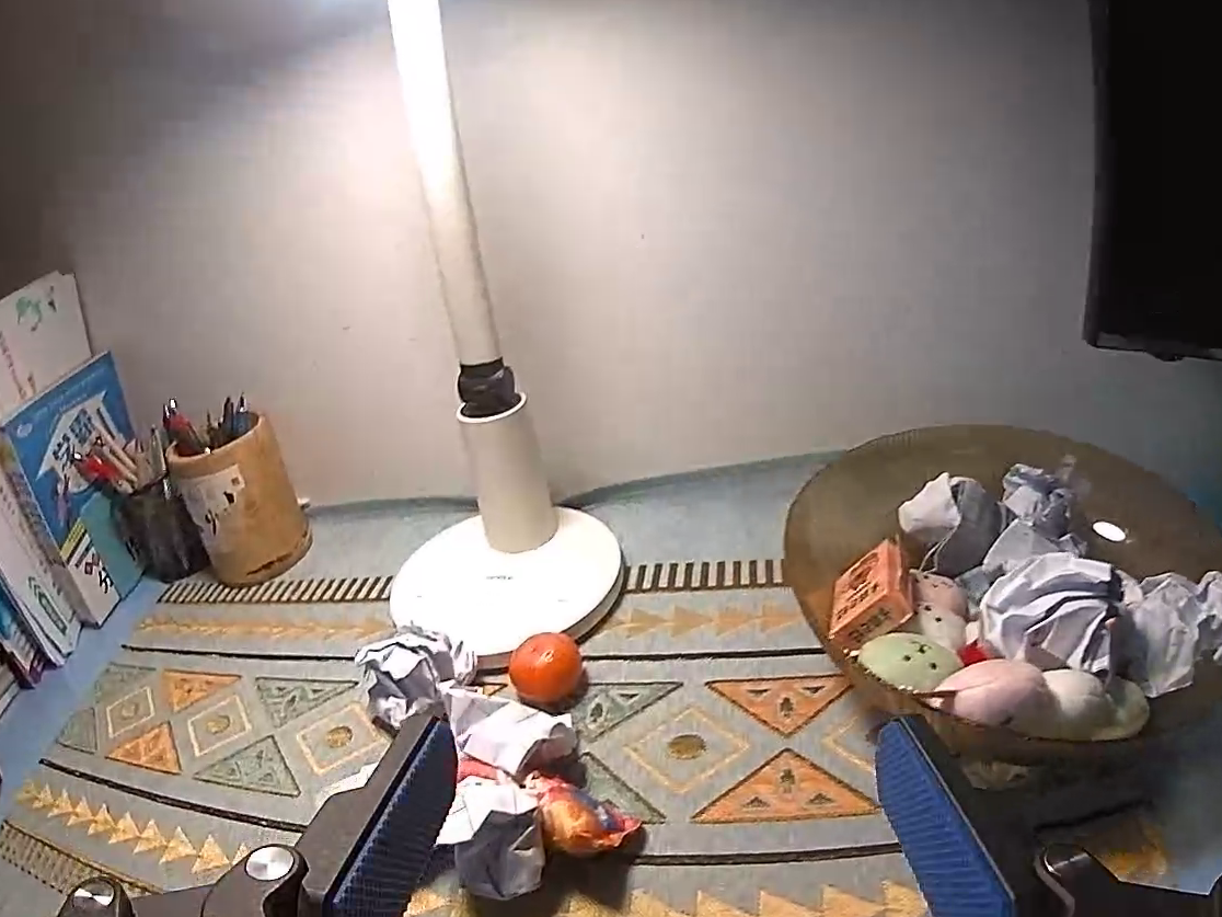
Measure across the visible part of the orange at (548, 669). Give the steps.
Physical size ≈ 4.0 cm
Opposite edges: (508, 669), (581, 669)
Size in the image = 581 − 508 = 73 px
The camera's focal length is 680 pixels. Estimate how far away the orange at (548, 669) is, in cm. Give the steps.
Depth = focal length × physical size ÷ size in the image = 680 × 4.0 ÷ 73 = 37.3 cm
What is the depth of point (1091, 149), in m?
0.333
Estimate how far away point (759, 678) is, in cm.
36.3
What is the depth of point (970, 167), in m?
0.358
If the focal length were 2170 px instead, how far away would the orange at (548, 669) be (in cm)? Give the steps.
Depth = focal length × physical size ÷ size in the image = 2170 × 4.0 ÷ 73 = 118.9 cm
